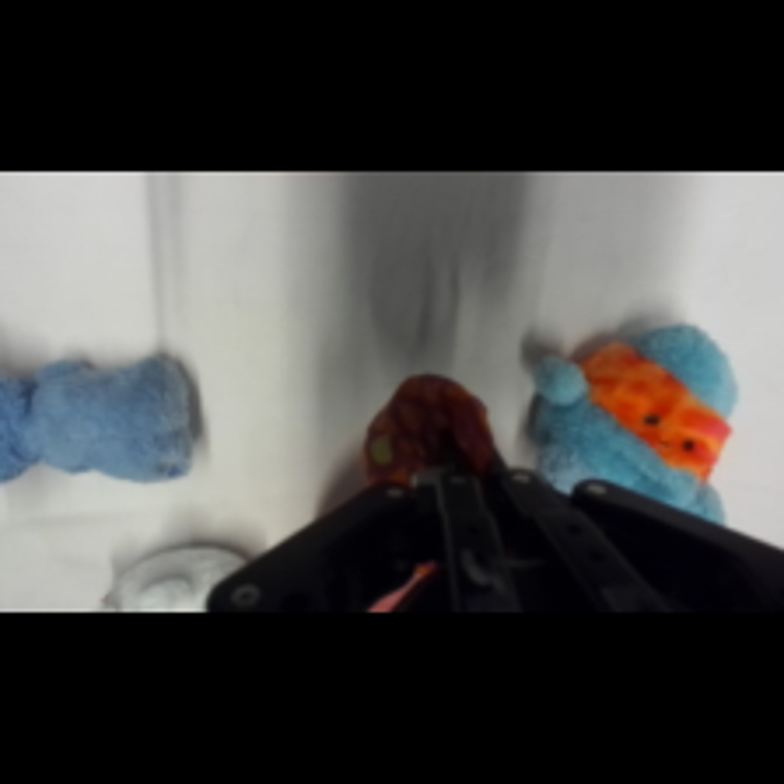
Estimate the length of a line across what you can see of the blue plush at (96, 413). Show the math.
Real size ≈ 5.8 cm
Endpoints: (96, 372), (96, 470)
Size in pixels = 470 - 372 = 98 px
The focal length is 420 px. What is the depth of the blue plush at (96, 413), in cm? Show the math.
Distance = focal length × real size / size in pixels = 420 × 5.8 / 98 = 24.9 cm
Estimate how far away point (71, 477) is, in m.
0.305
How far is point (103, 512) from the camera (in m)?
0.313
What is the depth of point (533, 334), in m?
0.291
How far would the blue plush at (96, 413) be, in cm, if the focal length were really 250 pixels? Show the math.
Distance = focal length × real size / size in pixels = 250 × 5.8 / 98 = 14.8 cm
